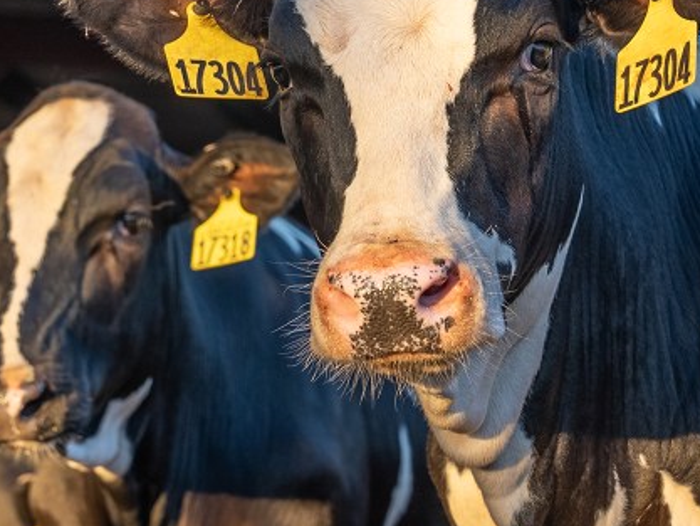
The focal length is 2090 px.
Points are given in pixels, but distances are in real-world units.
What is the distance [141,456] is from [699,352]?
111 inches

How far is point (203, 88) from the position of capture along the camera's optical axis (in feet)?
15.4

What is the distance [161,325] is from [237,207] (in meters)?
0.45

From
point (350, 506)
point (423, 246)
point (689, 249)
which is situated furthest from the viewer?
point (350, 506)

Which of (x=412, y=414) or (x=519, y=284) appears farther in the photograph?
(x=412, y=414)

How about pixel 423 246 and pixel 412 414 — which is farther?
pixel 412 414

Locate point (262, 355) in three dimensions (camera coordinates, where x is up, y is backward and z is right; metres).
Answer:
(-0.30, -6.87, -0.29)

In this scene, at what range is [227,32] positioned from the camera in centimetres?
464

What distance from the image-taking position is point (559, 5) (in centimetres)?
421

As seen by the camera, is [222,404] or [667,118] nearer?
[667,118]

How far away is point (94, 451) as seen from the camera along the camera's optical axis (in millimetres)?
6349

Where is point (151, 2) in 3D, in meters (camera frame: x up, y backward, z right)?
(0.60, -4.82, -0.46)

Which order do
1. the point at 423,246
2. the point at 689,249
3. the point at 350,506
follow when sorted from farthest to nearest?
the point at 350,506 > the point at 689,249 > the point at 423,246

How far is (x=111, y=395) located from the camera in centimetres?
645

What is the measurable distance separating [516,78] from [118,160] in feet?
9.32

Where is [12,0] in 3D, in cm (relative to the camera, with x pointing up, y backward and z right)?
(145, -1148, -187)

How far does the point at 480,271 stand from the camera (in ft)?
12.1

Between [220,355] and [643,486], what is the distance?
2.87 m

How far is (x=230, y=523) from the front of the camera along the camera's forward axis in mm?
6494

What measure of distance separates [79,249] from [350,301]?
9.87 ft

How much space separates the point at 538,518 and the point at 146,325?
2624mm

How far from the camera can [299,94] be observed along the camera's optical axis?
415 cm

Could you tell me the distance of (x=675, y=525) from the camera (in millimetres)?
4104
